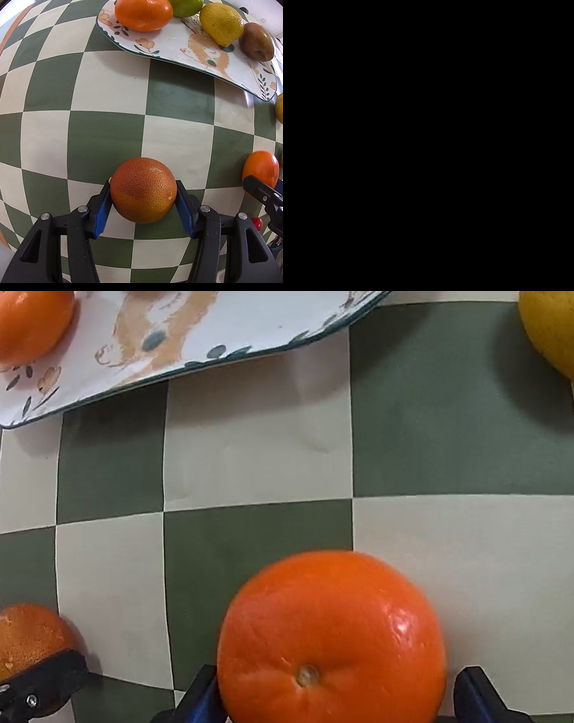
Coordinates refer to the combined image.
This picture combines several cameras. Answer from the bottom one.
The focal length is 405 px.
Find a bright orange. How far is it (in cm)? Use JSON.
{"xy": [331, 664], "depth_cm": 8.8}
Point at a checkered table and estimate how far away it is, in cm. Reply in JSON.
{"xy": [461, 403], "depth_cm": 12.4}
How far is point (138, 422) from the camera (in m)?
0.156
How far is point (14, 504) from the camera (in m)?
0.185
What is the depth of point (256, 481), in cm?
14.3
